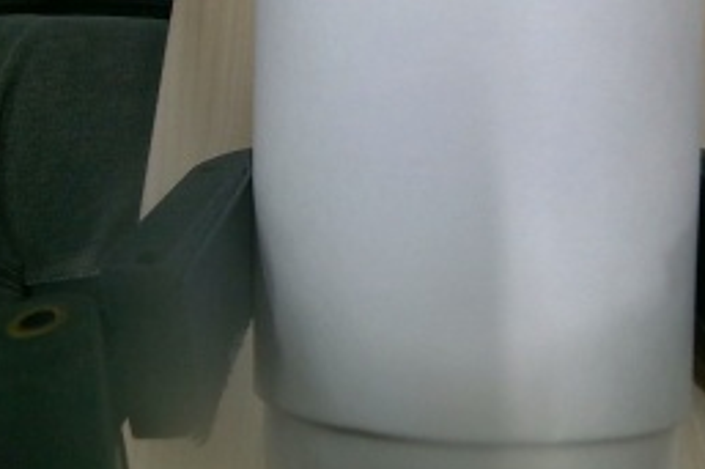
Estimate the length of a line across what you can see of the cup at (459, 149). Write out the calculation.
Actual size ≈ 5.9 cm
Opposite edges: (253, 148), (698, 152)
Apparent size = √((698 − 253)² + (152 − 148)²) = 445 px
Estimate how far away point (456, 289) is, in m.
0.069
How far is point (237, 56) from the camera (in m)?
0.268
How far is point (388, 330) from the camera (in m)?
0.071
